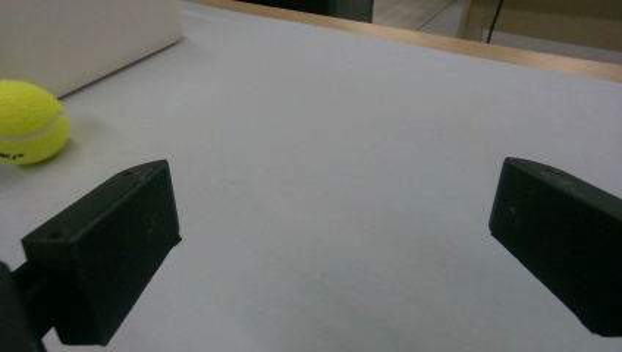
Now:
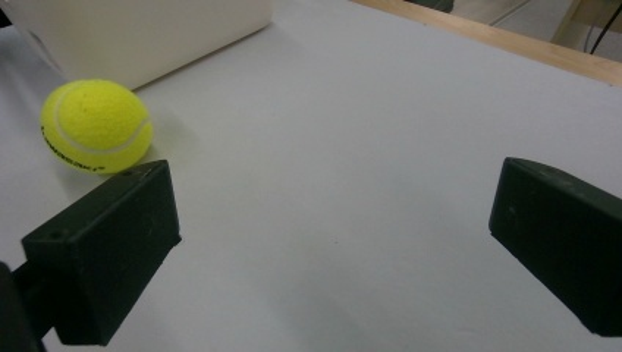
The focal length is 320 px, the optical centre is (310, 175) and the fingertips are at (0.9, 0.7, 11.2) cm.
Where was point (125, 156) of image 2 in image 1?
[43, 143]
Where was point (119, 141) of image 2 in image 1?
[35, 128]
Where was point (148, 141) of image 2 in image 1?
[66, 133]
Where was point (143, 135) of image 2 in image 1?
[59, 126]
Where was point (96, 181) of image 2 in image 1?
[16, 170]
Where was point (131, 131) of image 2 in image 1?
[46, 120]
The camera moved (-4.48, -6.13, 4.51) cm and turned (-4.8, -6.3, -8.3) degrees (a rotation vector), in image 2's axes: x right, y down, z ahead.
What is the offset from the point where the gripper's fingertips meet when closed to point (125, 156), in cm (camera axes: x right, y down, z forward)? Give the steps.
Same point in image 1: (43, 143)
Lens distortion: small
With the camera's turn undone = (43, 143) rotated by (4.8, 6.3, 8.3) degrees = (103, 86)
Parallax in y = 86 - 156 = -70 px
Pixels from centre = 86 - 175 = -89 px
Depth = (focal length × move down - pixels from centre × move ahead) / parallax = (320 × (-6.13) - (-89) × 4.51) / (-70) = (-1961.6 - (-401.39)) / (-70) = -1560.21 / (-70) = 22.3 cm
Right of the camera = (x - centre x) × depth / focal length = (125 - 310) × 22.3 / 320 = -12.9 cm
Down from the camera = (y - centre y) × depth / focal length = (156 - 175) × 22.3 / 320 = -1.3 cm
Offset = (right, down, depth) - fingertips = (-12.9, -1.3, 22.3) - (0.9, 0.7, 11.2) = (-13.8, -2.0, 11.1) cm
If I closed now, would that point be between the fingertips? no
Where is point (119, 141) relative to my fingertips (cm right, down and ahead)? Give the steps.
Same point in image 1: (35, 128)
Lens distortion: small
With the camera's turn undone = (35, 128) rotated by (4.8, 6.3, 8.3) degrees = (97, 71)
Parallax in y = 71 - 141 = -70 px
Pixels from centre = 71 - 175 = -104 px
Depth = (focal length × move down - pixels from centre × move ahead) / parallax = (320 × (-6.13) - (-104) × 4.51) / (-70) = (-1961.6 - (-469.04)) / (-70) = -1492.56 / (-70) = 21.3 cm
Right of the camera = (x - centre x) × depth / focal length = (119 - 310) × 21.3 / 320 = -12.7 cm
Down from the camera = (y - centre y) × depth / focal length = (141 - 175) × 21.3 / 320 = -2.3 cm
Offset = (right, down, depth) - fingertips = (-12.7, -2.3, 21.3) - (0.9, 0.7, 11.2) = (-13.6, -3.0, 10.1) cm
If I closed now, would that point be between the fingertips? no
